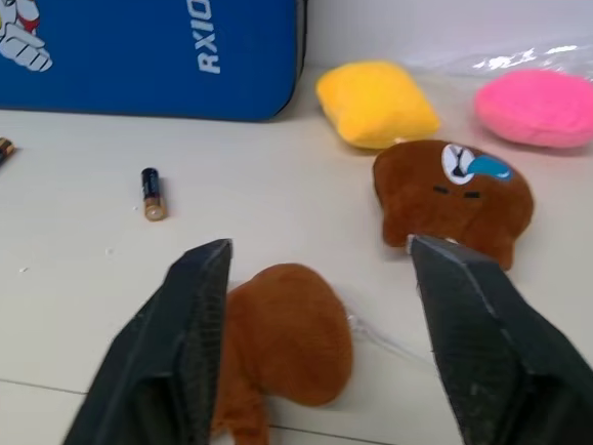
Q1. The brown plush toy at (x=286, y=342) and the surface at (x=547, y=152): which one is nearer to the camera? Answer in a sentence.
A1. From the camera's viewpoint, the closer of the brown plush toy at (x=286, y=342) and the surface at (x=547, y=152) is the brown plush toy at (x=286, y=342).

